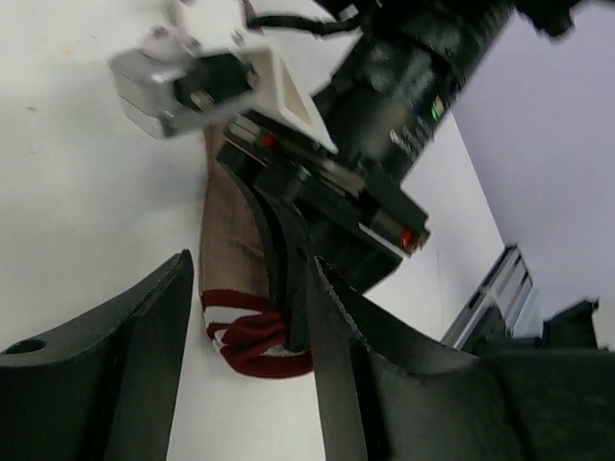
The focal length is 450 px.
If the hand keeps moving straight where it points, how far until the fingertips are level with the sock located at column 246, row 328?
0.021 m.
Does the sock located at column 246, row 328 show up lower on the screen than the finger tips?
Yes.
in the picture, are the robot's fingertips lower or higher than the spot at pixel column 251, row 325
Higher.
